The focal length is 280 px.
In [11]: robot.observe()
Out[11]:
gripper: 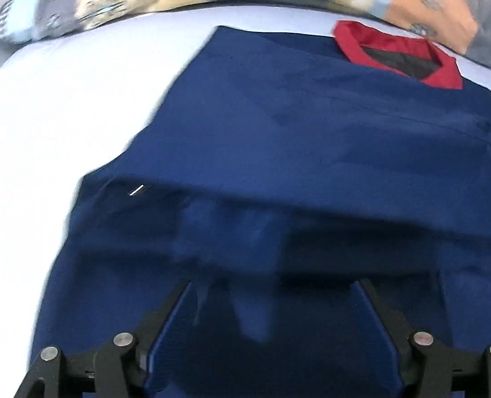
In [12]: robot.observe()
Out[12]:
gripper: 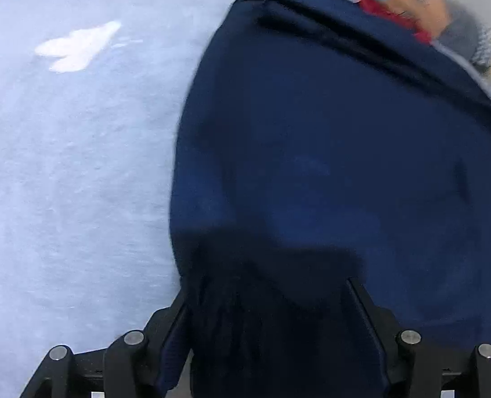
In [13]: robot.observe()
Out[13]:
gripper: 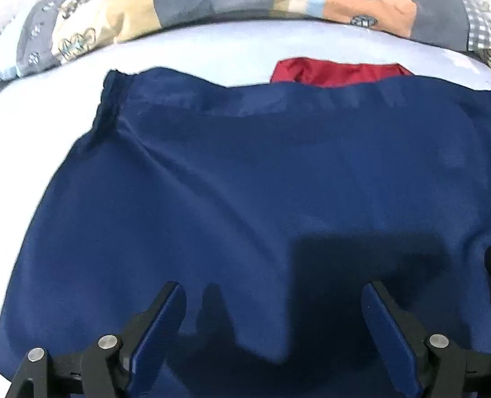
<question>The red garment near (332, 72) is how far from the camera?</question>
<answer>10.5 inches</answer>
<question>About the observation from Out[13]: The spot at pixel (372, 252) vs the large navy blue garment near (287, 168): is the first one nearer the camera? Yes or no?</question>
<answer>Yes</answer>
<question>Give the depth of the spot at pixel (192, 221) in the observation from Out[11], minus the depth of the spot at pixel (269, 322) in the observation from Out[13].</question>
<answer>1.4 inches</answer>
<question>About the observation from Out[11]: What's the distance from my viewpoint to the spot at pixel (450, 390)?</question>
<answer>1.6 inches</answer>
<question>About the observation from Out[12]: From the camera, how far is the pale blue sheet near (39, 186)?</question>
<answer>4.8 inches</answer>
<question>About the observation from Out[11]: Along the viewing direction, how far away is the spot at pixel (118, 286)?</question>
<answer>5.4 inches</answer>
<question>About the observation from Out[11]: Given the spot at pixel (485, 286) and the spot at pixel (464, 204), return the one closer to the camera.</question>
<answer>The spot at pixel (485, 286)</answer>
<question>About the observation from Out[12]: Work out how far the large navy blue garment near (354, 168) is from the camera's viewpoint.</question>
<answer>6.2 inches</answer>
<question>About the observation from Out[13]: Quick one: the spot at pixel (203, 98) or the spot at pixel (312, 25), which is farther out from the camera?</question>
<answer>The spot at pixel (312, 25)</answer>
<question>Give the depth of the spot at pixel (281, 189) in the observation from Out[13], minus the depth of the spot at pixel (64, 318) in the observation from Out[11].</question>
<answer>2.1 inches</answer>
